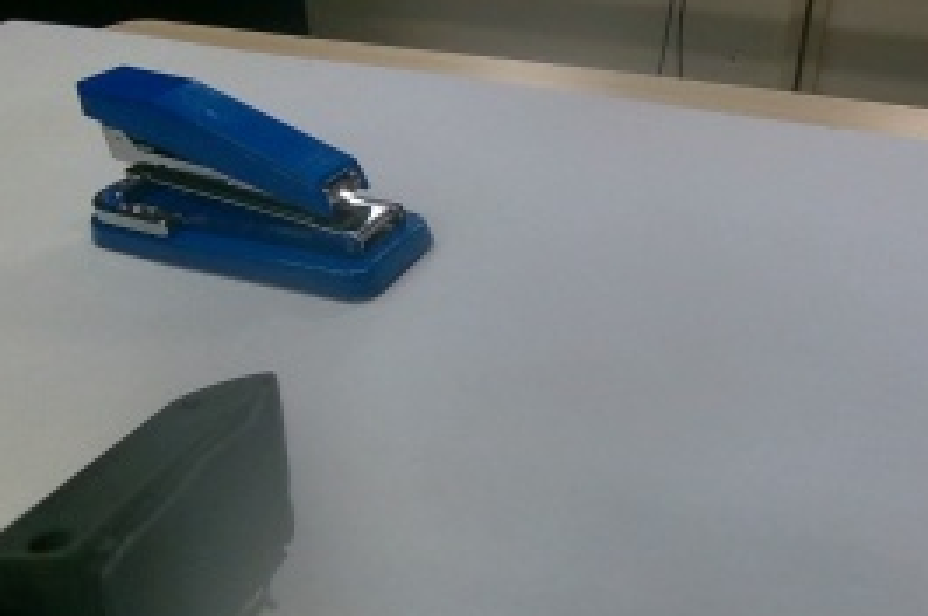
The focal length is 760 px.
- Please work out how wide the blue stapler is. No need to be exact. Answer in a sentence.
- The true width of the blue stapler is 6 cm.
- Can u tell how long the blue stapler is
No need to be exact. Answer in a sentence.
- The object referred to as the blue stapler is roughly 13 cm long.
